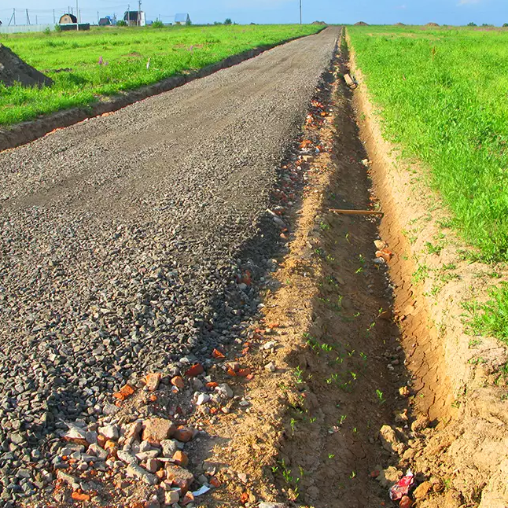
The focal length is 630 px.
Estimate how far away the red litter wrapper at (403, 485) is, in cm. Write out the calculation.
Opposite edges: (390, 499), (414, 475)
Real span ≈ 19.7 cm
Span in the image = sqrt((414 - 390)^2 + (499 - 475)^2) = 34 px
Distance = focal length * real span / span in the image = 630 * 19.7 / 34 = 365.0 cm
